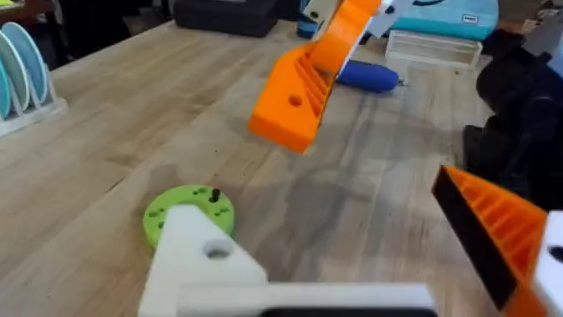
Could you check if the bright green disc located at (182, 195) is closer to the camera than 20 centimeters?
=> no
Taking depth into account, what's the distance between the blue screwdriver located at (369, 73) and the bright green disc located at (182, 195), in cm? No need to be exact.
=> 41
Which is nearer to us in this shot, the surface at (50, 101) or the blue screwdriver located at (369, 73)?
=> surface at (50, 101)
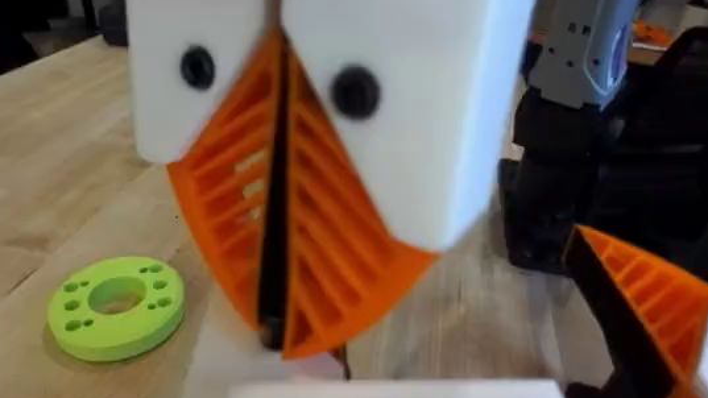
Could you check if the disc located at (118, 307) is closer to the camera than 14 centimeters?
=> no
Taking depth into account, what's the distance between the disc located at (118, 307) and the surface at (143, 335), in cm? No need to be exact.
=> 5
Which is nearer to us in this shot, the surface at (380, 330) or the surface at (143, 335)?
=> surface at (143, 335)
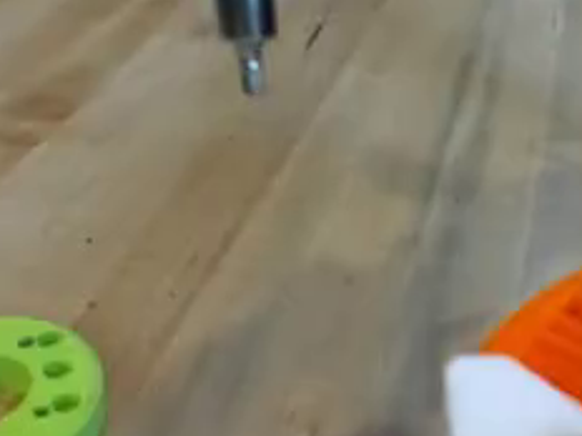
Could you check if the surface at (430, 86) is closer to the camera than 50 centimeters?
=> no
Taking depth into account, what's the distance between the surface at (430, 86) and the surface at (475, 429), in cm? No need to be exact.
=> 51
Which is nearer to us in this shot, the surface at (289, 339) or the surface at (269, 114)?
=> surface at (289, 339)
